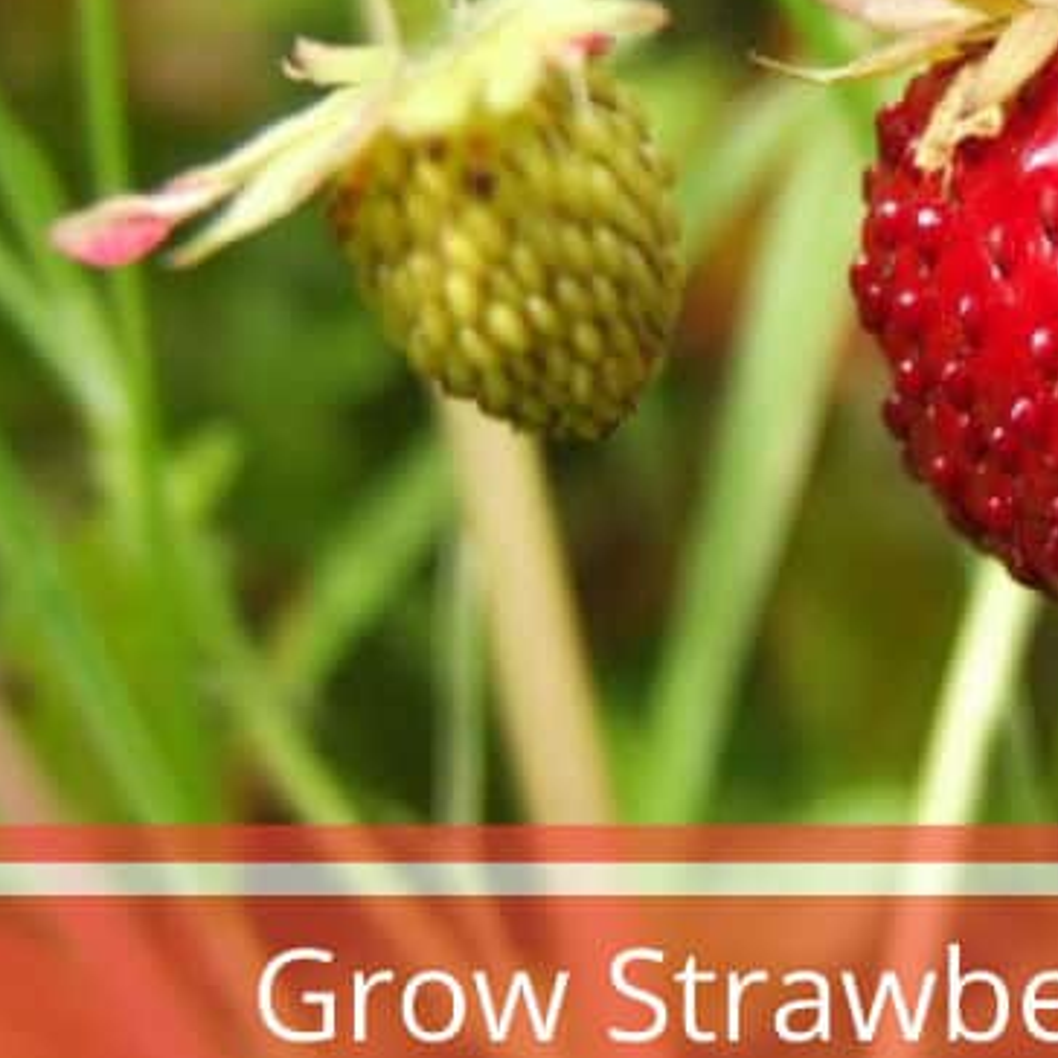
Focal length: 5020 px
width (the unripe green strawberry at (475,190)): 0.008 meters.
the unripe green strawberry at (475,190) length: 0.013 meters.
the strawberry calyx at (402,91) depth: 0.105 meters.
